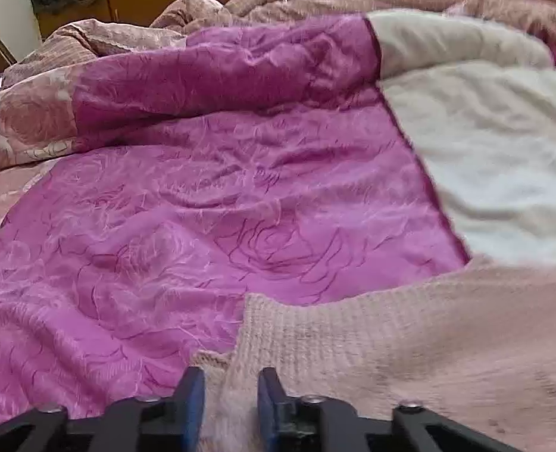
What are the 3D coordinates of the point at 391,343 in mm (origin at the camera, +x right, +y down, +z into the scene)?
(52, 52, 192)

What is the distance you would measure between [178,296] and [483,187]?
0.265 meters

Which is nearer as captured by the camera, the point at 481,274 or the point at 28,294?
the point at 481,274

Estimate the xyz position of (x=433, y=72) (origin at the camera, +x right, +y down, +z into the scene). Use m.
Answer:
(0.204, -0.201, 0.531)

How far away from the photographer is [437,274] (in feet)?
0.885

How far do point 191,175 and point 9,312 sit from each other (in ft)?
0.722

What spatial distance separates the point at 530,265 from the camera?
261 millimetres

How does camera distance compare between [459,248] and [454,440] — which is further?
[459,248]

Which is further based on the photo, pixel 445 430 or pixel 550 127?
pixel 550 127

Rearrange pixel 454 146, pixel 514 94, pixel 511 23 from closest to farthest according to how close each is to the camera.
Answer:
pixel 454 146 < pixel 514 94 < pixel 511 23

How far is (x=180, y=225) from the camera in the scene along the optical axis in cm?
32.5

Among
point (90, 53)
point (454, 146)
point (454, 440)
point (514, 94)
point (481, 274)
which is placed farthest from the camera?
point (90, 53)

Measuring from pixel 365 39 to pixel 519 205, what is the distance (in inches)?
12.74

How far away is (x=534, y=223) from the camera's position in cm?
30.0

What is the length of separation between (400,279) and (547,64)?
0.489 meters

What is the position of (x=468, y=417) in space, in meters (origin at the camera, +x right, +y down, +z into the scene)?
(0.079, 0.074, 0.157)

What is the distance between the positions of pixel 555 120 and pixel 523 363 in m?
0.395

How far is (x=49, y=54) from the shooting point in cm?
71.9

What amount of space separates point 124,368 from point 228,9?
37.96 inches

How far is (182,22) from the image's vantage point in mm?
980

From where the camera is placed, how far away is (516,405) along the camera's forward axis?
159 mm

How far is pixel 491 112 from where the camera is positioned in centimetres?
46.4

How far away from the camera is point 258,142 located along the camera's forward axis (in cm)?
46.6
